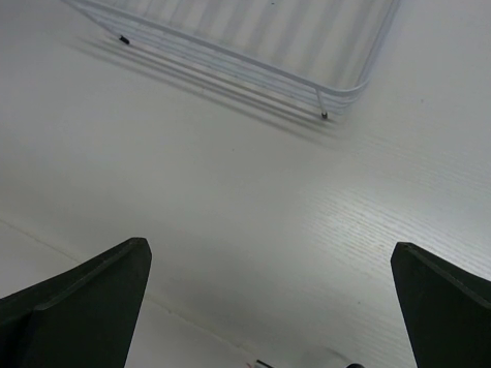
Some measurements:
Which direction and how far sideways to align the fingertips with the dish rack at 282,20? Right: 0.5 in
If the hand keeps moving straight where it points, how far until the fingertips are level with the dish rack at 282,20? Approx. 12.9 in
